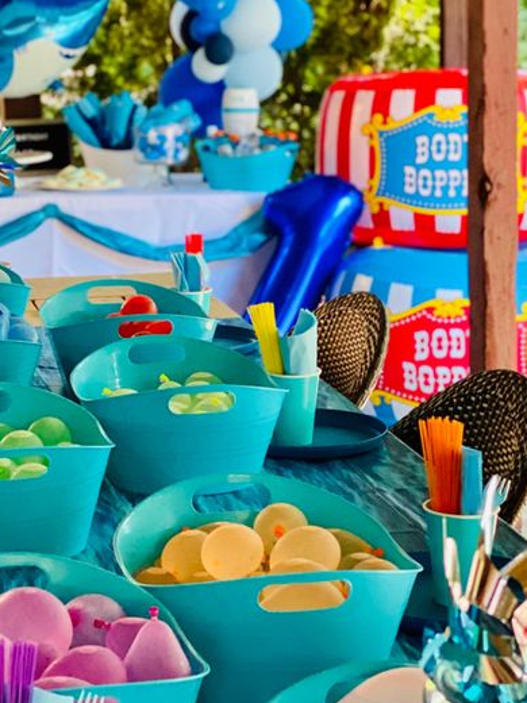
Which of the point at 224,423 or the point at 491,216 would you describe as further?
the point at 491,216

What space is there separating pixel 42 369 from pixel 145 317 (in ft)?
1.01

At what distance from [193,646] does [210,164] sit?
183 inches

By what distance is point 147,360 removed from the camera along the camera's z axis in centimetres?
253

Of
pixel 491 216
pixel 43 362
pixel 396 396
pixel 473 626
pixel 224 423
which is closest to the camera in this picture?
pixel 473 626

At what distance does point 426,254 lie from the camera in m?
5.54

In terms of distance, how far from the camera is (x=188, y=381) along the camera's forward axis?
2.34 metres

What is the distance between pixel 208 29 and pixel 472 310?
1985mm

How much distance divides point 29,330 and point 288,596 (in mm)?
1342

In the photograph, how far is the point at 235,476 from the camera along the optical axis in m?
1.69

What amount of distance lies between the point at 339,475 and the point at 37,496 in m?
0.58

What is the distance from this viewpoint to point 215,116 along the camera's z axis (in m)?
6.49

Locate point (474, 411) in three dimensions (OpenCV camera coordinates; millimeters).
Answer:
(337, 96, 2603)

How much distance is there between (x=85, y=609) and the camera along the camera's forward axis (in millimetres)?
1365

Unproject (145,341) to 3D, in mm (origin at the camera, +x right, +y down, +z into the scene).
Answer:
(-183, -16, 2500)

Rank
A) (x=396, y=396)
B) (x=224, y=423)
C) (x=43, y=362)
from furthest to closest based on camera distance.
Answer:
(x=396, y=396) > (x=43, y=362) > (x=224, y=423)

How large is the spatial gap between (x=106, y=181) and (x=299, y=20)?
107cm

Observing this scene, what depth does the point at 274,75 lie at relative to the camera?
639 centimetres

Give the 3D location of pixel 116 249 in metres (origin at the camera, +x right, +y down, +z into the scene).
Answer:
(-0.50, -0.35, 5.54)

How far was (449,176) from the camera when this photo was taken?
17.9ft

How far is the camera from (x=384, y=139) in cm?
556

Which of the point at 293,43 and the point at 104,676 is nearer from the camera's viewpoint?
the point at 104,676

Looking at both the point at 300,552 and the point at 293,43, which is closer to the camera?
the point at 300,552
